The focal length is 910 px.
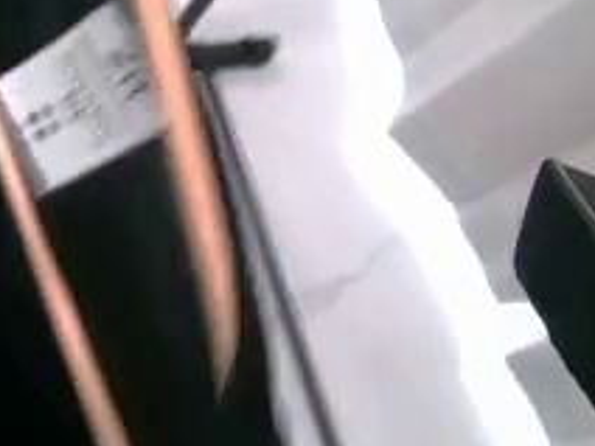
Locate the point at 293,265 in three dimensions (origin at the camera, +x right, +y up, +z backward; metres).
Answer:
(-0.012, -0.061, -1.344)

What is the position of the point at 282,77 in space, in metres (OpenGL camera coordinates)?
(-0.029, 0.228, -1.437)

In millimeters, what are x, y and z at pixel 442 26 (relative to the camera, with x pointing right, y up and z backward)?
(206, 292, -1406)

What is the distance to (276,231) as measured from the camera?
53.19 inches

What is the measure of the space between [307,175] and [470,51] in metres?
0.289

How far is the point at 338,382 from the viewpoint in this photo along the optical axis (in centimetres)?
131.5

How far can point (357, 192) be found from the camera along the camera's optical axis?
1426mm

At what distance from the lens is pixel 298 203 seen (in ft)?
4.527

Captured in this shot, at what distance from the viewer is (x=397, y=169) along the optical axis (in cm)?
146.0

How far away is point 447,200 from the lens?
4.808 feet

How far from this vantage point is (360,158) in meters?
1.445

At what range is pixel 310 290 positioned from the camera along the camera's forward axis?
134.5 centimetres

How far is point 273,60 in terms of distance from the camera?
56.71 inches
